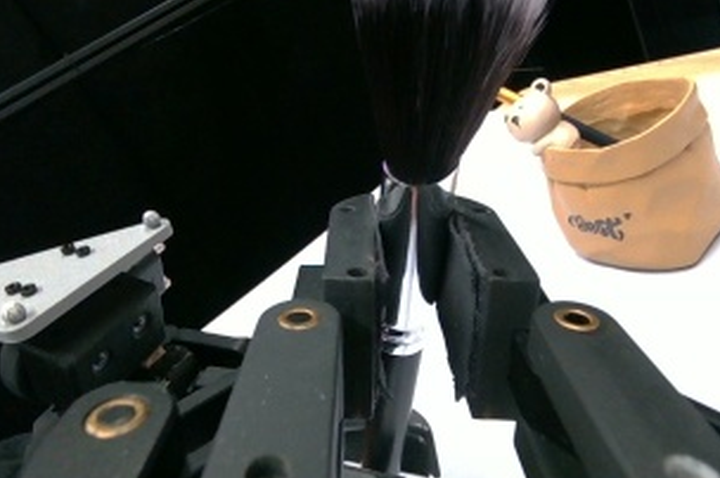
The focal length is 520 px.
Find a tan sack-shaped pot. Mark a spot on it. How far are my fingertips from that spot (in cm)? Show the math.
Where the fingertips would meet: at (404, 250), depth ≈ 11.2 cm
Tan sack-shaped pot: at (643, 190), depth ≈ 23.3 cm
Ahead = object depth − fingertip depth = 23.3 − 11.2 = 12.1 cm
Right of the fingertips ≈ 11.8 cm
Down from the fingertips ≈ -2.0 cm
Straight-line distance = √(ahead² + right² + down²) = √(12.1² + 11.8² + (-2.0)²) = 17.0 cm
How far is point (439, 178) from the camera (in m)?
0.082
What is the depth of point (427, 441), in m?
0.152
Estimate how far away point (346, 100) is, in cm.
102.1
